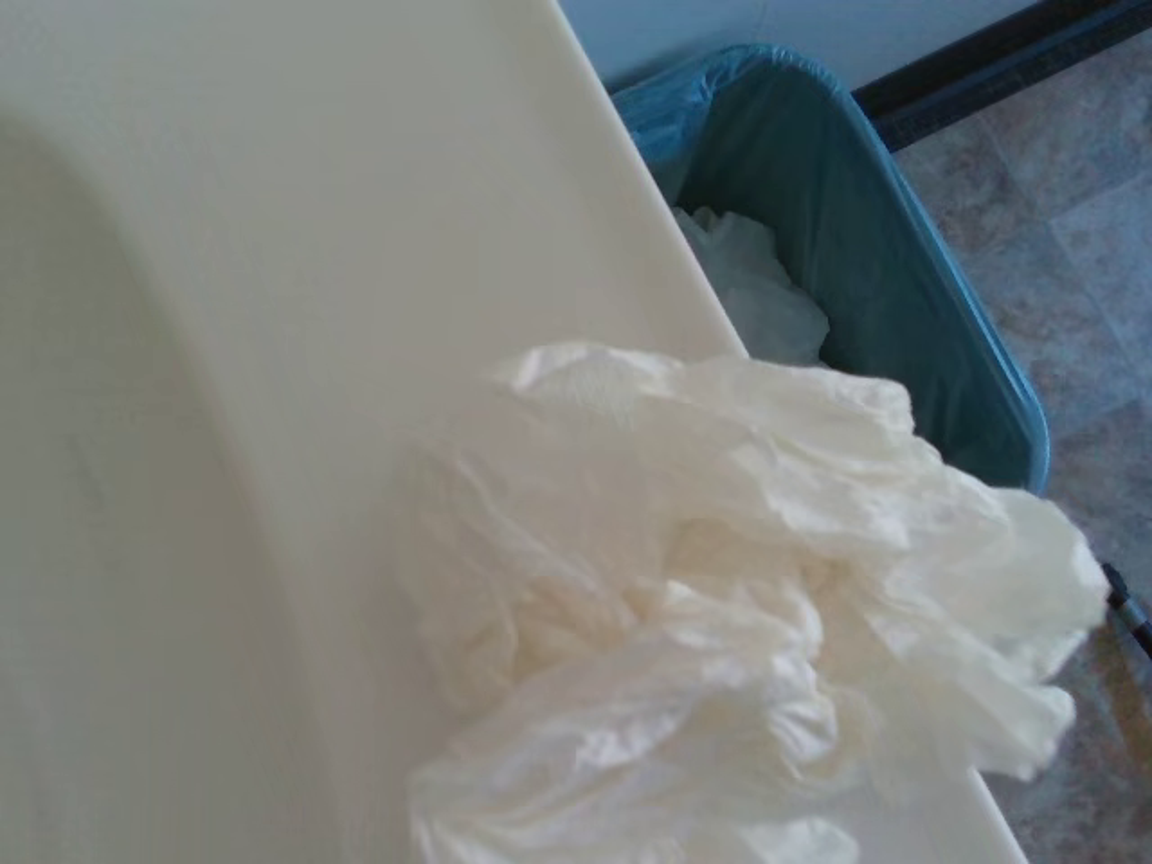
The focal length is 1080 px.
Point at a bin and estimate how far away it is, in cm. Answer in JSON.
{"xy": [746, 130], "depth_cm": 78.6}
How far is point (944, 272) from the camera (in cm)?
69.6
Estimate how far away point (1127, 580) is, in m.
1.057
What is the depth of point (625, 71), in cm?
70.9
